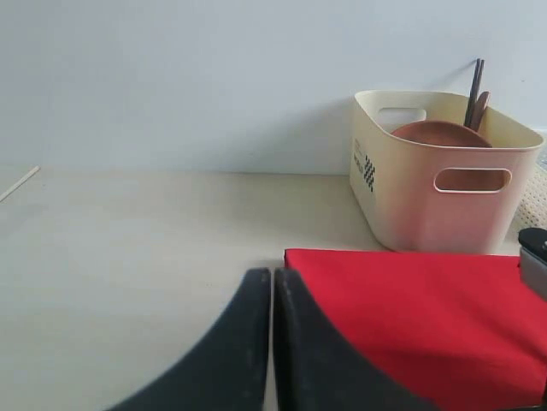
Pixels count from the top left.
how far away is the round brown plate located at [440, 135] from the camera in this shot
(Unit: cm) It's about 50cm away.
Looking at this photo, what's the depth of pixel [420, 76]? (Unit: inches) Estimated at 25in.
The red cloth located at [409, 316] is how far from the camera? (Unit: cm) I'd estimate 36cm.
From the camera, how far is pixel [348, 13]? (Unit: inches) Pixel [348, 13] sits about 23in away.
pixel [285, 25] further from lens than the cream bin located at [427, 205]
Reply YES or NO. YES
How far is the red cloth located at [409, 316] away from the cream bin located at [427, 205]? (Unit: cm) They're about 14cm apart.
